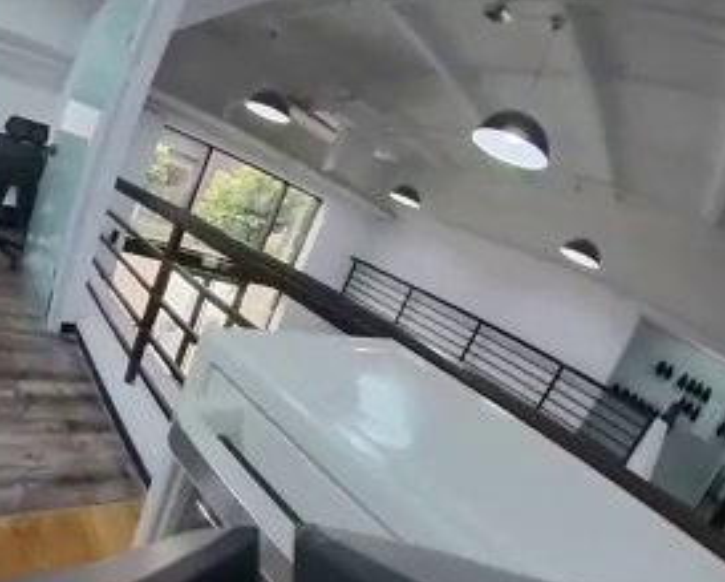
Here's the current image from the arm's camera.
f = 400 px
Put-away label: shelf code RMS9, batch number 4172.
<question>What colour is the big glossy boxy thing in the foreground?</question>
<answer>The big glossy boxy thing is white.</answer>
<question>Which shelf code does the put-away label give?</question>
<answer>The label gives the shelf code RMS9.</answer>
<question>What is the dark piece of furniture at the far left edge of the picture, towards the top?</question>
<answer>It looks like a black office chair.</answer>
<question>Compared with the spot at pixel (593, 46), is the spot at (479, 458) closer to the camera? Answer yes or no.</question>
<answer>Yes.</answer>
<question>Find the distance between the spot at pixel (391, 104) and the camera. Reply in plain English.</question>
<answer>The spot at pixel (391, 104) lies at roughly 5.61m from the camera.</answer>
<question>Tell me the distance from the viewpoint to the spot at pixel (474, 102). Reply in plain English.</question>
<answer>The range from the camera to the spot at pixel (474, 102) is 4.83m.</answer>
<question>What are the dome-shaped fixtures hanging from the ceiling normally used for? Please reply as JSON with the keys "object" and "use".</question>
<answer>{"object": "pendant lamps", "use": "lighting up a room"}</answer>
